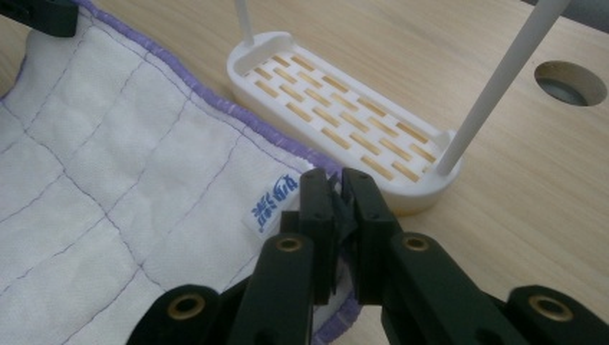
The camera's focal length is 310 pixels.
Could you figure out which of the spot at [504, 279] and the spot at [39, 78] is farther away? the spot at [39, 78]
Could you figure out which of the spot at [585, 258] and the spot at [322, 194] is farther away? the spot at [585, 258]
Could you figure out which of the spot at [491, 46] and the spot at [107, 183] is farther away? the spot at [491, 46]
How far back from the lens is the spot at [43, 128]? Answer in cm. about 20 cm
